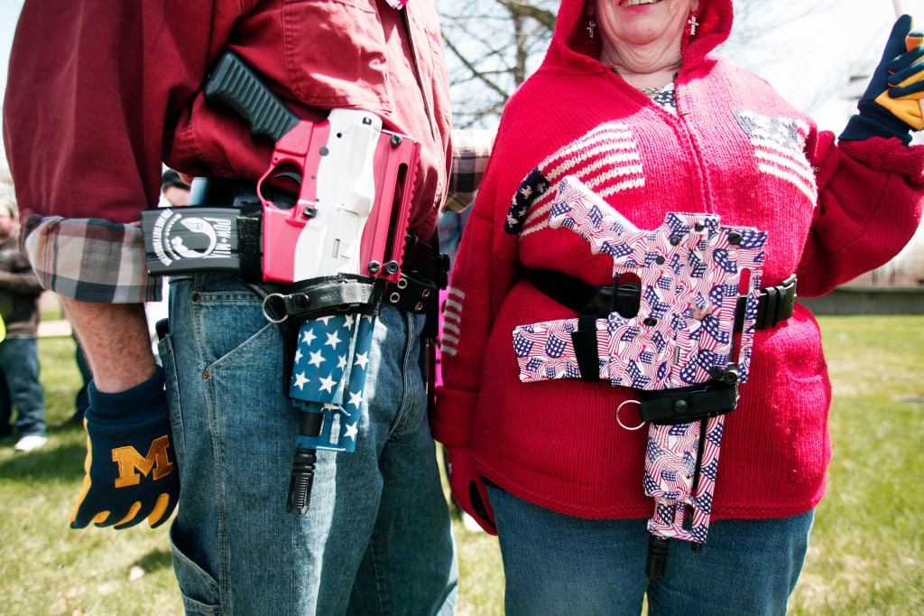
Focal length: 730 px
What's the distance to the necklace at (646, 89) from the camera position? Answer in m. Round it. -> Close to 1.03 meters.
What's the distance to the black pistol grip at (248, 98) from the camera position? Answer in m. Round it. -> Close to 0.81 meters.
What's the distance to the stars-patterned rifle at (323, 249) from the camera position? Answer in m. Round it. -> Close to 0.85 meters.
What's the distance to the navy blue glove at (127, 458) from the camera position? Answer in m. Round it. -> Close to 0.83 meters.
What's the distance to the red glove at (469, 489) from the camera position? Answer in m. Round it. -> Close to 1.11 meters.
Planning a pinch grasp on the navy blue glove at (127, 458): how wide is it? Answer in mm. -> Around 102 millimeters across.
